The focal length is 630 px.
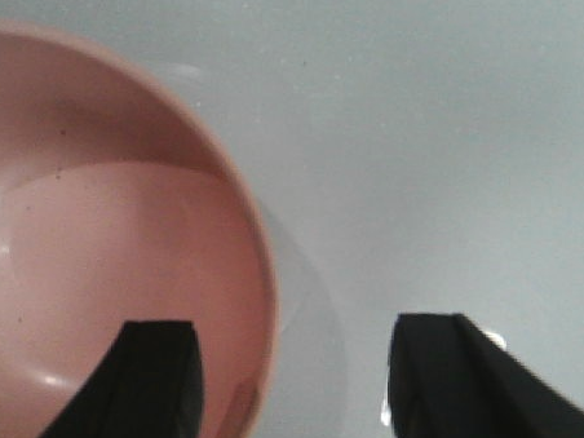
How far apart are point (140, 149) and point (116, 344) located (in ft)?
0.344

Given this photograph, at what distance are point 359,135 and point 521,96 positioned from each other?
0.168ft

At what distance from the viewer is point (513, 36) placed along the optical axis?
0.638 feet

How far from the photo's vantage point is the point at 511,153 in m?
0.200

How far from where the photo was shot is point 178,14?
0.196m

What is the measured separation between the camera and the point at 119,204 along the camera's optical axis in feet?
0.680

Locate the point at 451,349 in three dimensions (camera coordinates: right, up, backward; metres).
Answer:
(0.026, -0.021, -0.103)

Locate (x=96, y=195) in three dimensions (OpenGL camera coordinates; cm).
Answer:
(-6.4, 0.8, -20.7)

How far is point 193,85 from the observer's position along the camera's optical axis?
201mm

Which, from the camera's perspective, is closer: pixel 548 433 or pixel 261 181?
pixel 548 433

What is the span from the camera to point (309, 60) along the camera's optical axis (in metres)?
0.199

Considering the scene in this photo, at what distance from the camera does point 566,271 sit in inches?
8.01

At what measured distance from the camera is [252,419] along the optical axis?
17.2 cm

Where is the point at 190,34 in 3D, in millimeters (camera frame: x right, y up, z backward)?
(-32, 58, -198)

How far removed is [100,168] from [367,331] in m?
0.102

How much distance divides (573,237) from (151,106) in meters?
0.135

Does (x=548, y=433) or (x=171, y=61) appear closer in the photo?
(x=548, y=433)

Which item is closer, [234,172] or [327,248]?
[234,172]

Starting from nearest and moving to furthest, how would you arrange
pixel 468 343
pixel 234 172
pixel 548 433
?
pixel 548 433, pixel 468 343, pixel 234 172

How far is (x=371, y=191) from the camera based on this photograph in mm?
205

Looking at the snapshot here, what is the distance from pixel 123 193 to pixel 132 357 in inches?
4.52

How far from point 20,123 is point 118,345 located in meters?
0.114

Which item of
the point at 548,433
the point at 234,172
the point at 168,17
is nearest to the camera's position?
the point at 548,433
